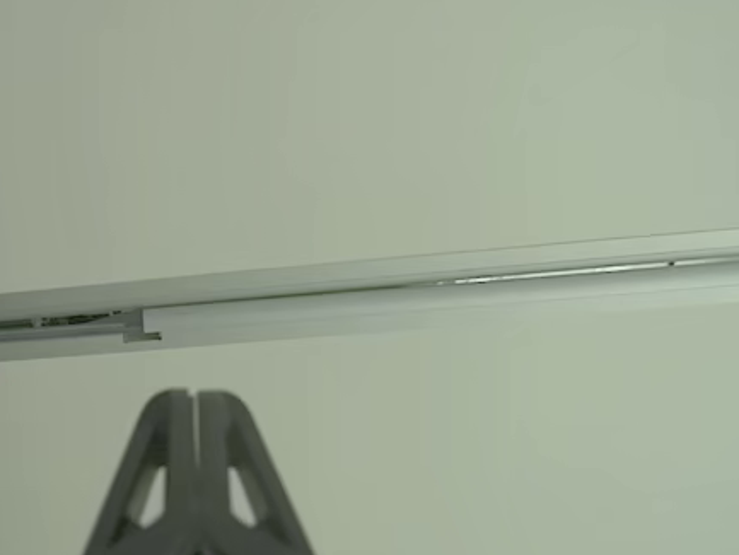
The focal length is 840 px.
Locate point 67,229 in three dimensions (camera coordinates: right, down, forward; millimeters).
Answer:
(-261, -43, 701)

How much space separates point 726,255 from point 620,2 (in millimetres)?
269

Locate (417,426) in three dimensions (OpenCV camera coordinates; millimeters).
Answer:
(46, 150, 854)

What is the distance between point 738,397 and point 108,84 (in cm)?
69.6

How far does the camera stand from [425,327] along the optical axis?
0.813 metres

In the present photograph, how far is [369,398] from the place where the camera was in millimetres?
828

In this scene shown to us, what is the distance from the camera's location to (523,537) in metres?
0.942

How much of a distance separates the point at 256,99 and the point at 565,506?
1.808 feet

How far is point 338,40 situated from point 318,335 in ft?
0.859

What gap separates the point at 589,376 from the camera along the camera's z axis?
0.877 m

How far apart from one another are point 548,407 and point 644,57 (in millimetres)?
338

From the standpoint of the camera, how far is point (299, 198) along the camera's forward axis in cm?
74.1

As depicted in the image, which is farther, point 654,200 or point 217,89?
point 654,200

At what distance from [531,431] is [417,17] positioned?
1.401ft

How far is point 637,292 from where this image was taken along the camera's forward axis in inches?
33.41

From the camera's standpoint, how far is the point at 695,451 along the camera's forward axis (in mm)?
943

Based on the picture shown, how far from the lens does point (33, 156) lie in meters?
0.671

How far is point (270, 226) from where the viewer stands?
74.5 cm

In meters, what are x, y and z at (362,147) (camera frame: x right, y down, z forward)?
(-0.008, -0.109, 0.738)

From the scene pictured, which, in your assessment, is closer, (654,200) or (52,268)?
(52,268)
